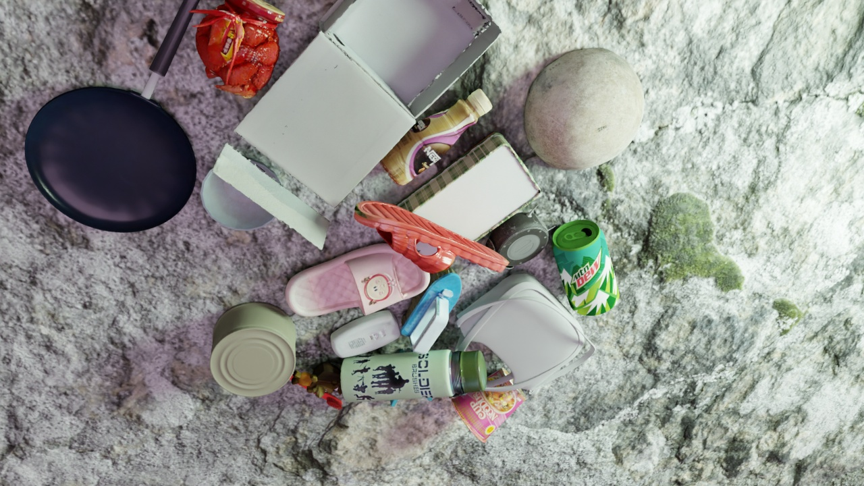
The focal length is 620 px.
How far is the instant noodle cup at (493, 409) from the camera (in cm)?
111.2
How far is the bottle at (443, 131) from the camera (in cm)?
84.0
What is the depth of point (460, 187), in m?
0.886
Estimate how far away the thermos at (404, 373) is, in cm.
100.9
